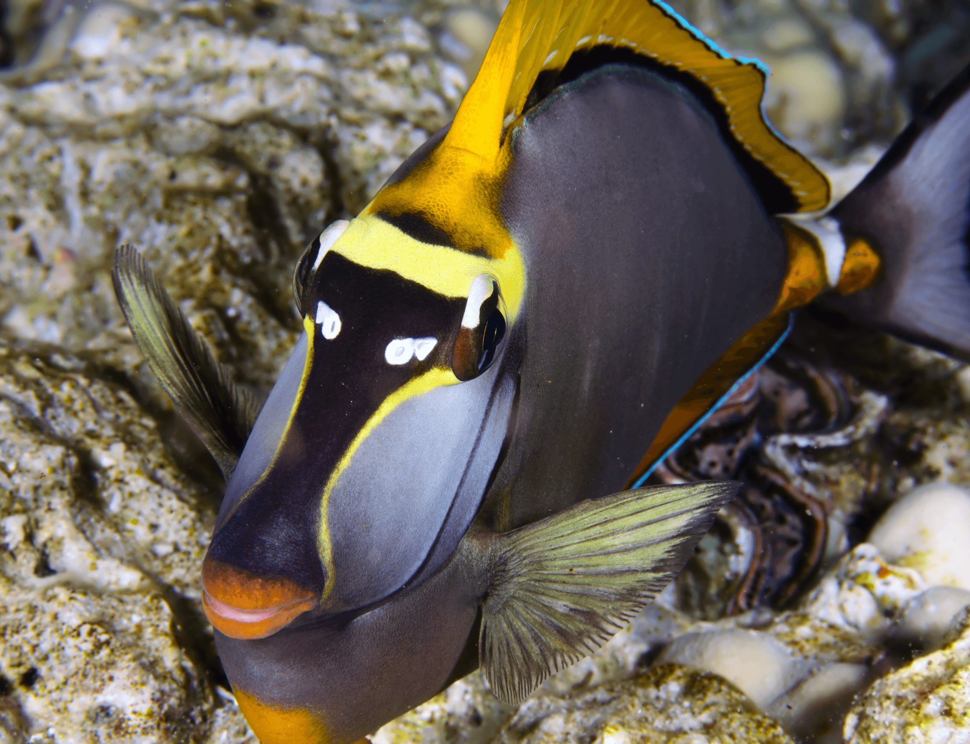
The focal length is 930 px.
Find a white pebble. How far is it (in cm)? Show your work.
Position in the image: (738, 661)
Opposite edges: (670, 644), (798, 677)
Size in the image = sqrt((798 - 670)^2 + (677 - 644)^2) = 132 px
Real size: about 3.0 cm
Distance from the camera = focal length * real size / size in the image = 930 * 3.0 / 132 = 21.1 cm
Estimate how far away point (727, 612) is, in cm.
24.3
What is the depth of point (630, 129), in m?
0.170
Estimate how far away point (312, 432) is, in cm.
13.1
